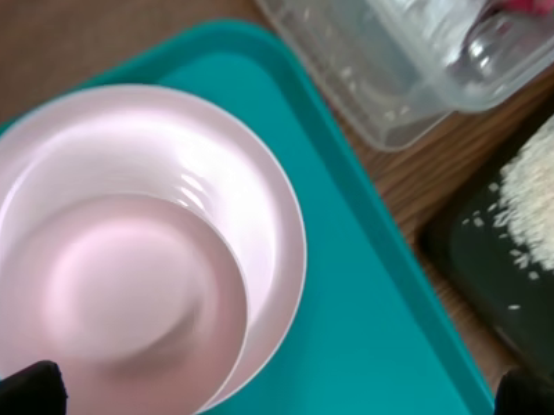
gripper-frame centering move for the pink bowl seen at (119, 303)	left: 9.3 cm and down: 8.0 cm
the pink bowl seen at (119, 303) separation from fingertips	18.7 cm
